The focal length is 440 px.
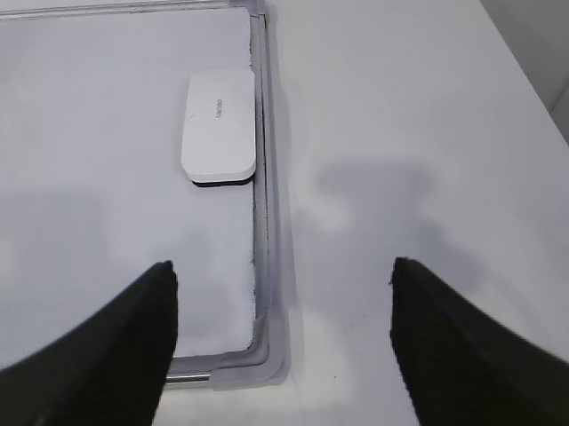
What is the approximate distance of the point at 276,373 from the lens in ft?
0.89

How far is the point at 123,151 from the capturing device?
1.313ft

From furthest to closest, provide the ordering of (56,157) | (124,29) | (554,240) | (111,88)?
(124,29) > (111,88) > (56,157) > (554,240)

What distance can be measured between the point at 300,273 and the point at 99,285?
0.15 meters

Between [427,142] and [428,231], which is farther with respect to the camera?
[427,142]

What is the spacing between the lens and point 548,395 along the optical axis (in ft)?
0.20

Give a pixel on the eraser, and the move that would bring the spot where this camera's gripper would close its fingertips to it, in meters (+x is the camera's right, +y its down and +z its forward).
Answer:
(220, 127), offset (-0.056, -0.086, 0.256)

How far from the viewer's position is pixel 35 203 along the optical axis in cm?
36.7

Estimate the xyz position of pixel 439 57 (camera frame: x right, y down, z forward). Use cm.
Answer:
(16.4, -15.0, 47.1)

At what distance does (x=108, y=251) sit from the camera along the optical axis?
13.33 inches

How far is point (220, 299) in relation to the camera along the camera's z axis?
312mm

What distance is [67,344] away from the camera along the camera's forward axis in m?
0.08

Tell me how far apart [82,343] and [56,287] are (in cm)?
27.8

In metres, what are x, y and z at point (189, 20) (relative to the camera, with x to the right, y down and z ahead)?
(-0.115, -0.209, 0.520)

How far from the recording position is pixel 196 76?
424mm

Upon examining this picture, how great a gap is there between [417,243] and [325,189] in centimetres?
8.7

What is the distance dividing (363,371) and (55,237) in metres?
0.25
